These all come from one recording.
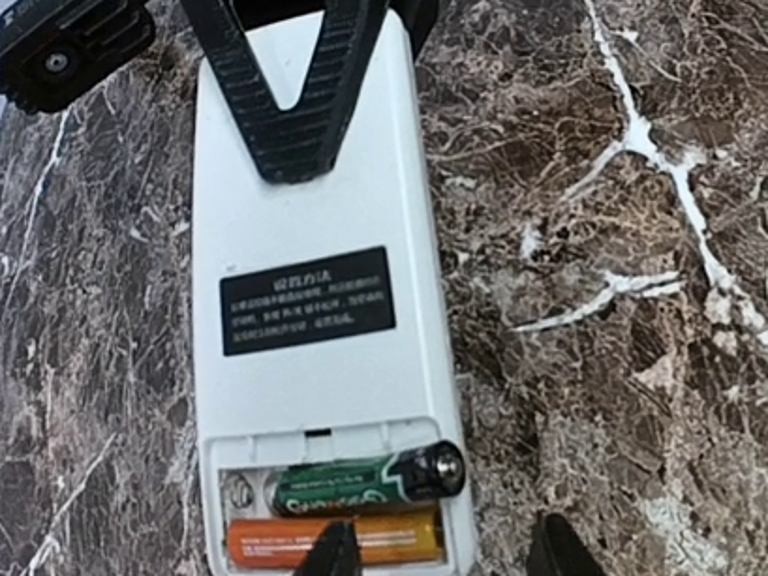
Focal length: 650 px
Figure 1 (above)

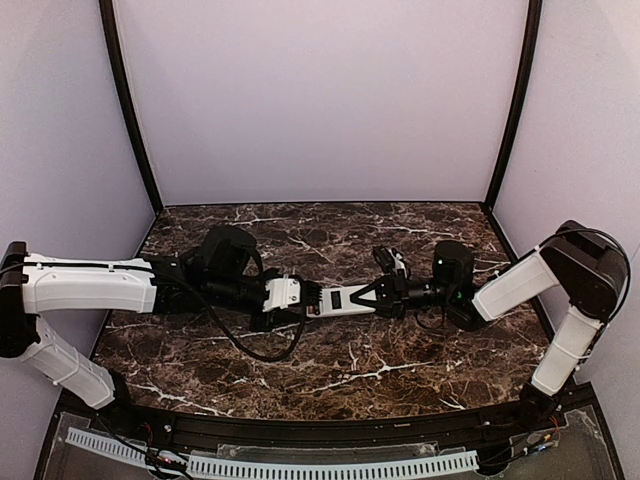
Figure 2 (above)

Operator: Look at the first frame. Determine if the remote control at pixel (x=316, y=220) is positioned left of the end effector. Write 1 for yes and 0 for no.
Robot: 1
